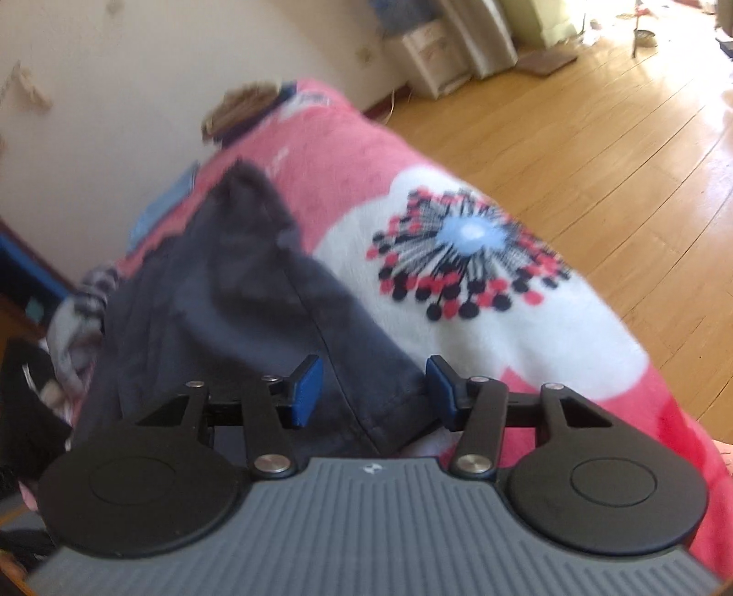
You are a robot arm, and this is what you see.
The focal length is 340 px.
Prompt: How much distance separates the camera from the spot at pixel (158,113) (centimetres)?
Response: Looks like 123.0 cm.

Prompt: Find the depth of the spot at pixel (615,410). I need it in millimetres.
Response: 124 mm.

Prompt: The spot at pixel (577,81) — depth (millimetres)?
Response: The camera is 996 mm from the spot at pixel (577,81).

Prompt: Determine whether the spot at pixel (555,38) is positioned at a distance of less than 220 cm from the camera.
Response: Yes

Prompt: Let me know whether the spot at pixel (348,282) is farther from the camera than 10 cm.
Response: Yes

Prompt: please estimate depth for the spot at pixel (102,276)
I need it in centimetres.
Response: 56.5 cm from the camera.

